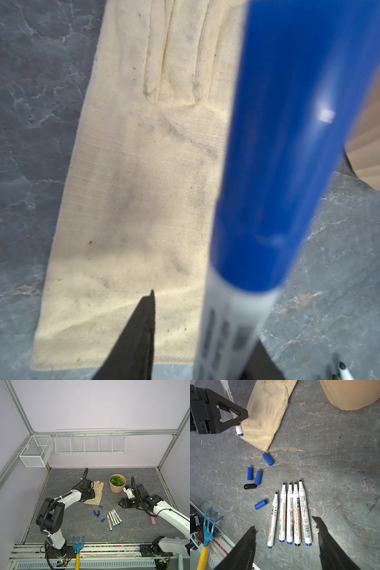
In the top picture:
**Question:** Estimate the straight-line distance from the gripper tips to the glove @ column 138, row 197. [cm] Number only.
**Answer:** 6.4

